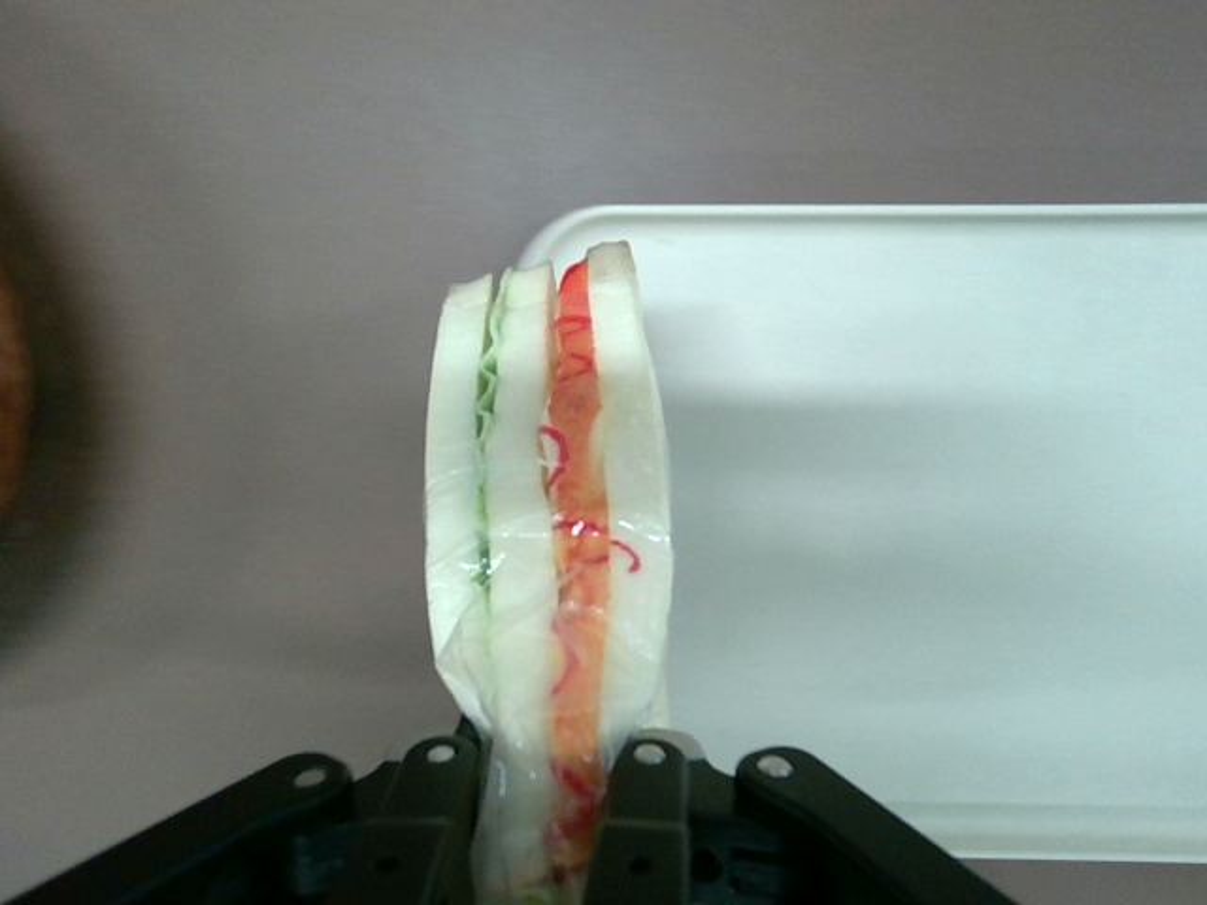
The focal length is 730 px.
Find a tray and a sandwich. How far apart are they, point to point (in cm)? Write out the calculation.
Tray: at (943, 491), depth ≈ 28.1 cm
Sandwich: at (545, 547), depth ≈ 13.5 cm
Offset in the image plane ≈ 14.1 cm
Depth offset = 28.1 - 13.5 = 14.6 cm
Total distance = √(offset in the image plane² + depth offset²) = √(14.1² + 14.6²) = 20.3 cm
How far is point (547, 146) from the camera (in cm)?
25.8
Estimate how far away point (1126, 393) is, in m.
0.27
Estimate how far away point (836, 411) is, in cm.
27.5
